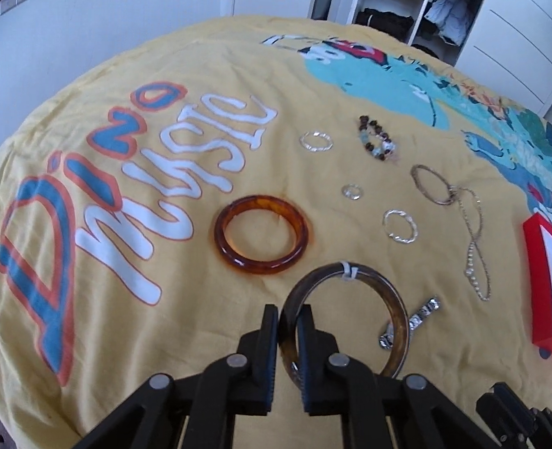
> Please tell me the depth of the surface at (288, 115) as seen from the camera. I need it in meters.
0.307 meters.
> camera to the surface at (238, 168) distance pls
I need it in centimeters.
23.9 centimeters.
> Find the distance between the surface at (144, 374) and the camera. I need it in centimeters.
12.6 centimeters.
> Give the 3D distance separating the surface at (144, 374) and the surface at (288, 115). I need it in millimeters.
314 millimeters.
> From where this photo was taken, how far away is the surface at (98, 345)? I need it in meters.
0.128 meters.
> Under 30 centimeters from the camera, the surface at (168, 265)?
Yes.
